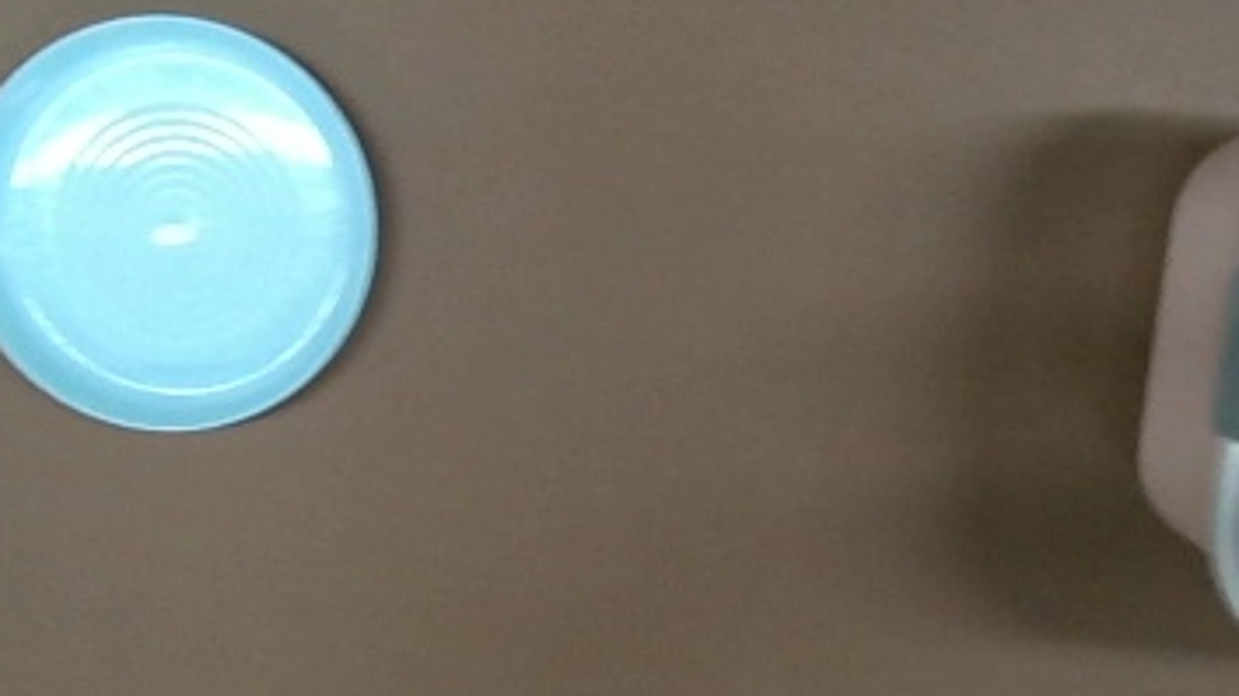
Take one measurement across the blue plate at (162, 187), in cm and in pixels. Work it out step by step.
Physical span ≈ 18.4 cm
Opposite edges: (166, 19), (166, 428)
Span in pixels = 428 − 19 = 409 px
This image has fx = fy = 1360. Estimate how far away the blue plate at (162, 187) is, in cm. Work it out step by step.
Depth = focal length × physical span ÷ span in pixels = 1360 × 18.4 ÷ 409 = 61.2 cm
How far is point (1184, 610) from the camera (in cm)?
66.3
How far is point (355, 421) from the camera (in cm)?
63.7
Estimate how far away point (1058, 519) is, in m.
0.655
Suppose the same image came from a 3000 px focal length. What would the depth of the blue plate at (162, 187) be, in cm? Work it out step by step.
Depth = focal length × physical span ÷ span in pixels = 3000 × 18.4 ÷ 409 = 135.0 cm
